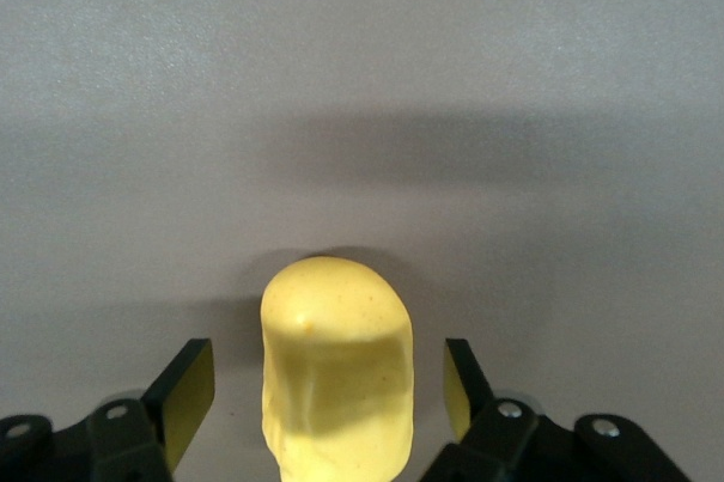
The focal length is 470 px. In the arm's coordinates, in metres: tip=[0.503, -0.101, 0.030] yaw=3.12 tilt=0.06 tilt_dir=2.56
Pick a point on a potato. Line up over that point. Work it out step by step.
Potato: pixel (335, 367)
Going straight down, the gripper lands at: (328, 375)
Gap right in the picture ≈ 0.003 m
Gap up in the picture ≈ 0.009 m
Picture right, in the arm's axes = (cos(yaw), sin(yaw)) = (cos(3.12), sin(3.12)) = (-1.000, 0.022)
Picture up, in the arm's axes = (-sin(yaw), cos(yaw)) = (-0.022, -1.000)
Move = gap right × picture right + gap up × picture up = 0.003 × (-1.000, 0.022) + 0.009 × (-0.022, -1.000) = (-0.003, -0.009) m
Target = tip + move = (0.503, -0.101) + (-0.003, -0.009) = (0.500, -0.110) m
Length of the move = √((-0.003)² + (-0.009)²) = 0.009 m
Lined up before moving (within 0.02 m)? 0.009 < 0.02, so yes
